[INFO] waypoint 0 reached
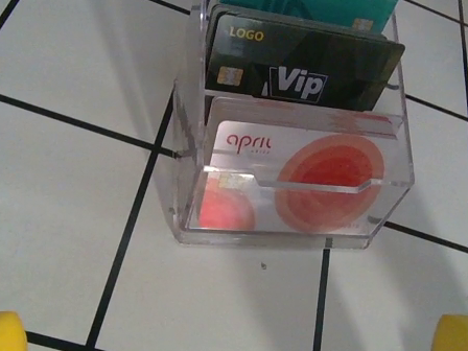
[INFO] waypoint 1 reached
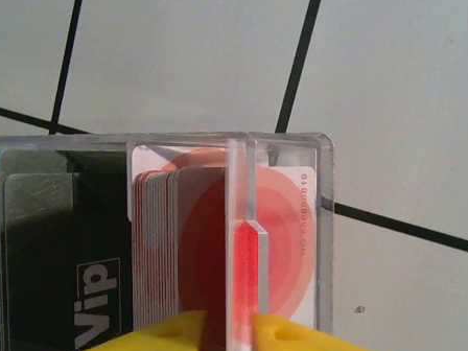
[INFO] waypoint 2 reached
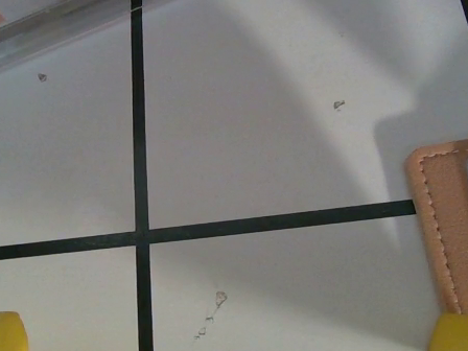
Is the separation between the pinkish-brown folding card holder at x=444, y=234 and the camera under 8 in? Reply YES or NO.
YES
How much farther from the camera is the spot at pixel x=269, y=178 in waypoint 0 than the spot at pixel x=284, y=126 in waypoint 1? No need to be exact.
1 in
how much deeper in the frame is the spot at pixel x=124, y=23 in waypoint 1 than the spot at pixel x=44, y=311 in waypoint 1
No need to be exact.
about 2 in
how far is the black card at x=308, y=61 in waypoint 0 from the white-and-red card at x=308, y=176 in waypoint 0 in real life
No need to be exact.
about 2 in
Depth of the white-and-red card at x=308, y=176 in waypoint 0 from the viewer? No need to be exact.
about 7 in
